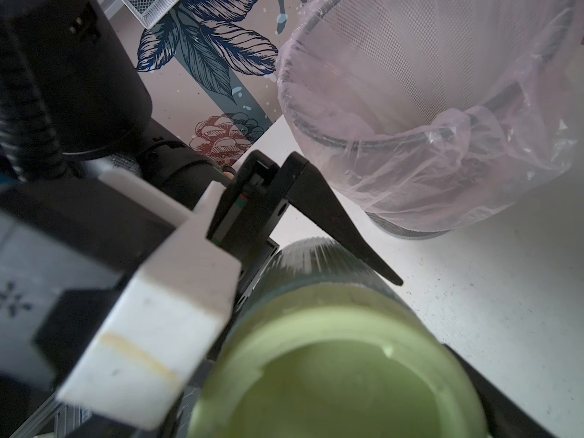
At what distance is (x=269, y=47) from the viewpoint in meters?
0.628

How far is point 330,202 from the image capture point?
0.397 ft

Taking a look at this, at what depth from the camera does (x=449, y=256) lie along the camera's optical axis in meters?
0.362

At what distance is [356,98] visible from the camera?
345 mm

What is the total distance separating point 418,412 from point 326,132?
0.599ft

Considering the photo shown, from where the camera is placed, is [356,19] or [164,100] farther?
[164,100]

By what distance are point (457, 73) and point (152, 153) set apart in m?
0.365

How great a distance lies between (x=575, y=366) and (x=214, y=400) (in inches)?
16.33

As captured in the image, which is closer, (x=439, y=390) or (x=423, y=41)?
(x=439, y=390)

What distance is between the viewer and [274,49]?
637 mm

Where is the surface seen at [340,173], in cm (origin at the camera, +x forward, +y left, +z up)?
(21.1, -4.3, 3.7)

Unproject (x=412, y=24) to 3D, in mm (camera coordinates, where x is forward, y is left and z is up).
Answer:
(290, -149, 223)

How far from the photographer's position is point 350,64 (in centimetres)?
31.9

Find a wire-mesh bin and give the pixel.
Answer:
(350, 143)

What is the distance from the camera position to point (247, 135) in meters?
0.744

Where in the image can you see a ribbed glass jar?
(312, 258)

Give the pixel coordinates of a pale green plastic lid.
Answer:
[334, 378]

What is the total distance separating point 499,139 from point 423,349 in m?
0.172

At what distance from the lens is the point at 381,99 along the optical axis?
364 mm

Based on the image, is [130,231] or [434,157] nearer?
[130,231]
